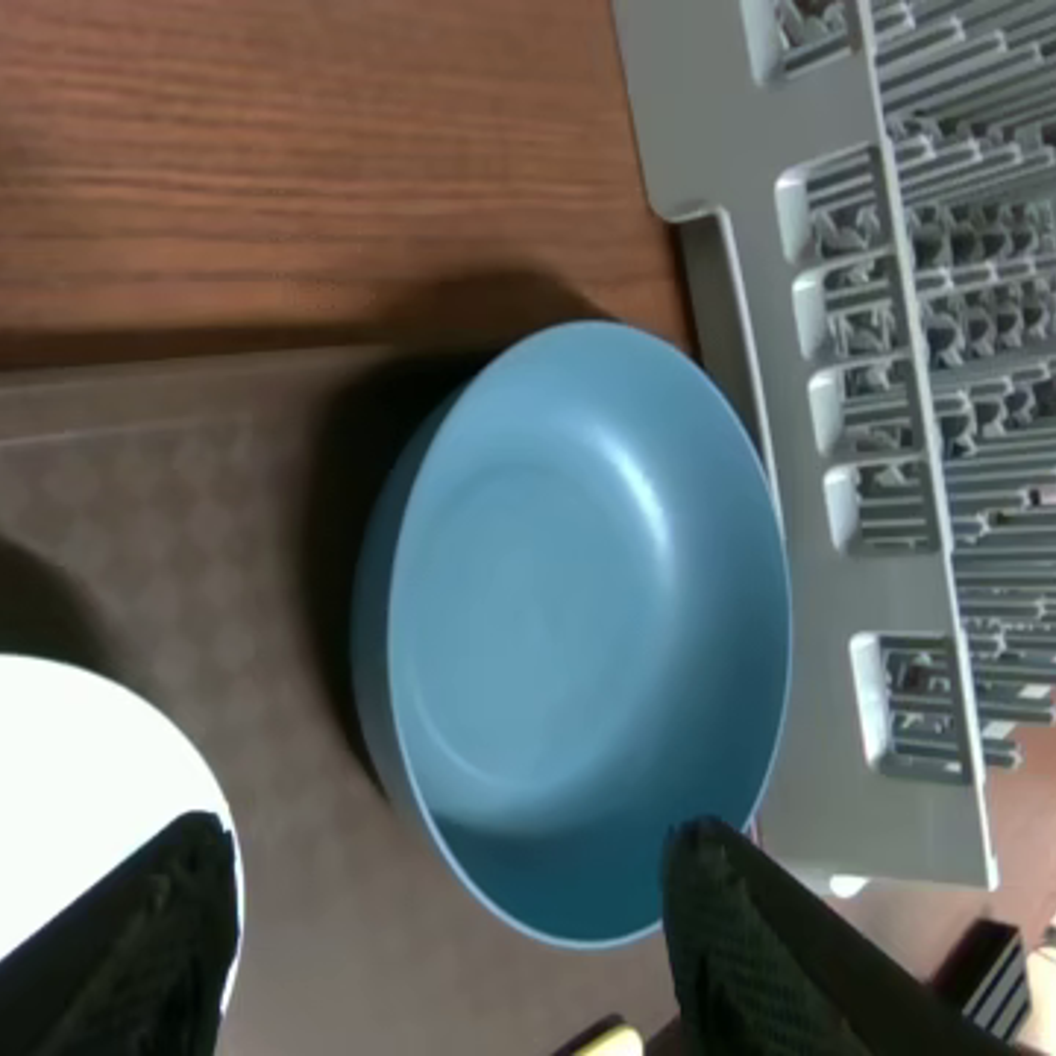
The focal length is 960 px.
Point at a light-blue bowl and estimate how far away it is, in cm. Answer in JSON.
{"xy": [573, 599], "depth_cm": 36.8}
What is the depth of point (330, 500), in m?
0.299
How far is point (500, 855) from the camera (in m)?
0.318
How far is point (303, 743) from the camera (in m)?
0.289
